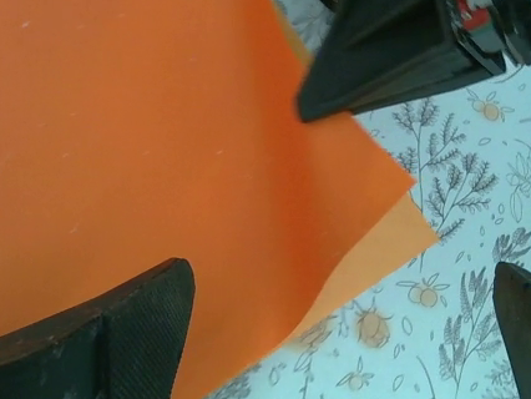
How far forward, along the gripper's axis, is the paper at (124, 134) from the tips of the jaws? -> 4.9in along the approach axis.
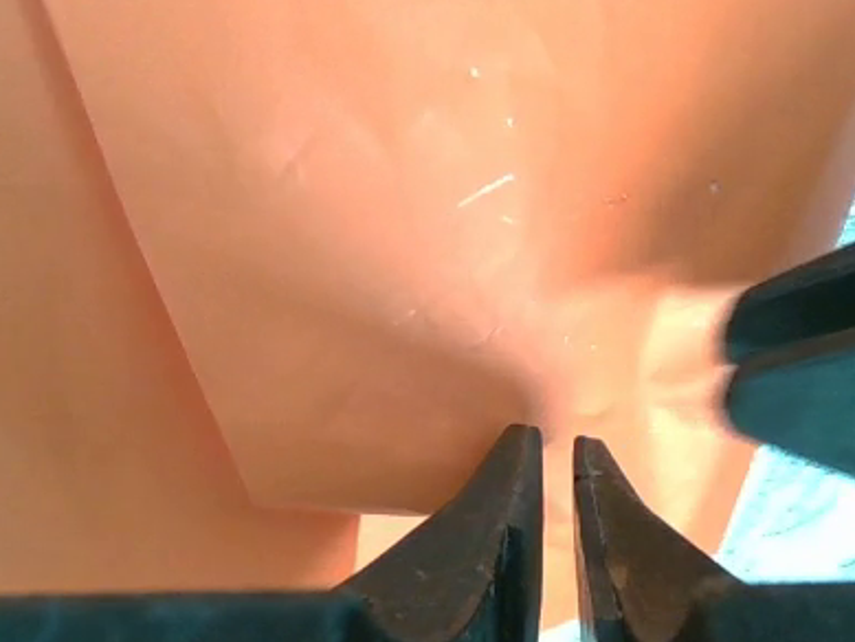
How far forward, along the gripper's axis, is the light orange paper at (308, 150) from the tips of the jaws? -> 0.4in along the approach axis.
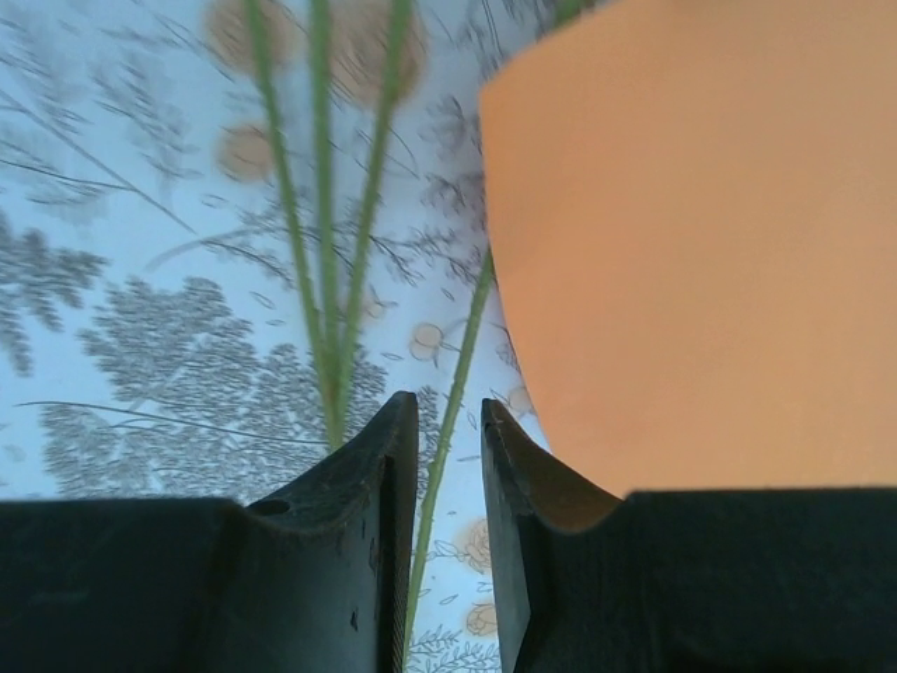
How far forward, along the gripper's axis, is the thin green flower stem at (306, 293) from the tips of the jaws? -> 2.5in along the approach axis.
